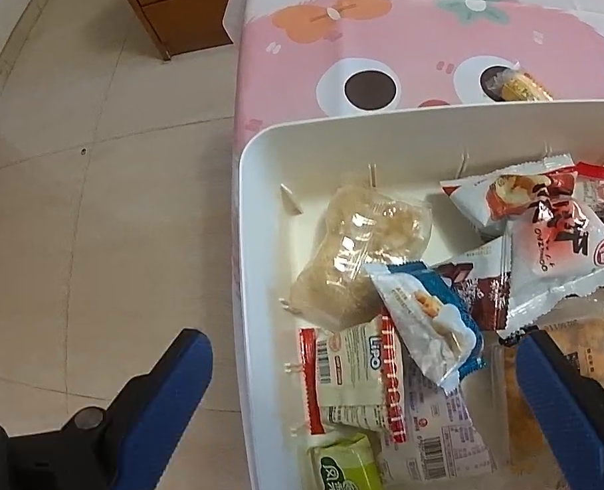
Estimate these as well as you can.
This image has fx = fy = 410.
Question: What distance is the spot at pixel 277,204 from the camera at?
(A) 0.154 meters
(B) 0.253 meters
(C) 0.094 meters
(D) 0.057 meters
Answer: B

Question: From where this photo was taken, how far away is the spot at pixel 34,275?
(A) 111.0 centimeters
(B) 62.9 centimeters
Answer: A

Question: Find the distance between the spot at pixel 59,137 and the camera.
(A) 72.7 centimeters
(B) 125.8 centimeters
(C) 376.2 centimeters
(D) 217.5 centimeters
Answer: B

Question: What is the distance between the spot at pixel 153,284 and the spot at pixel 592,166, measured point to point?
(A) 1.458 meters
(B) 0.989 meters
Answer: B

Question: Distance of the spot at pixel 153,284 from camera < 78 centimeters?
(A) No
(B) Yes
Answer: A

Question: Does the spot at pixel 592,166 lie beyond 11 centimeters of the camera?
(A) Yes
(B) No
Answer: A

